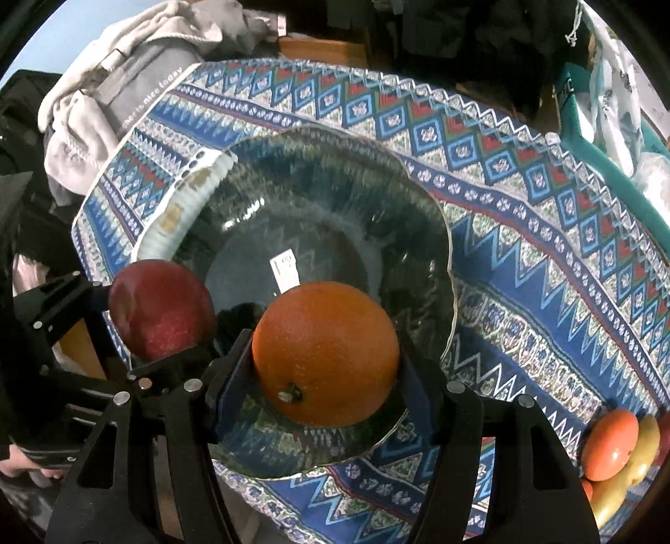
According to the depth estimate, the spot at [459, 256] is 15.6 centimeters from the camera.
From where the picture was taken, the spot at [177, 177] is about 27.4 centimeters away.
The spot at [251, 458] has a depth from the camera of 15.0 centimeters.
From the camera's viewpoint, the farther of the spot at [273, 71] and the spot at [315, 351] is the spot at [273, 71].
